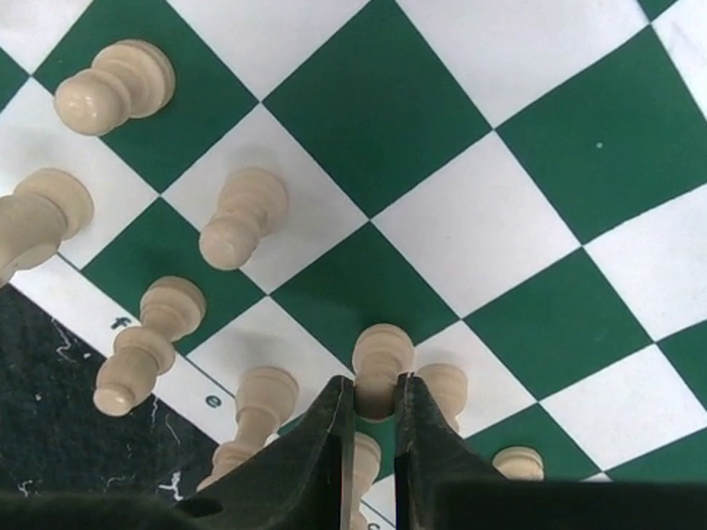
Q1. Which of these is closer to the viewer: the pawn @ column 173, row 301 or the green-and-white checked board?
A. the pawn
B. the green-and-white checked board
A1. B.

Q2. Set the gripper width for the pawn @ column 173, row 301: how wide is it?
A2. 1.4 centimetres.

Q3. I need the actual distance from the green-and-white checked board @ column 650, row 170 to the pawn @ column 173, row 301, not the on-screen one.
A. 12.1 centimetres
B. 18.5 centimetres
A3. A.

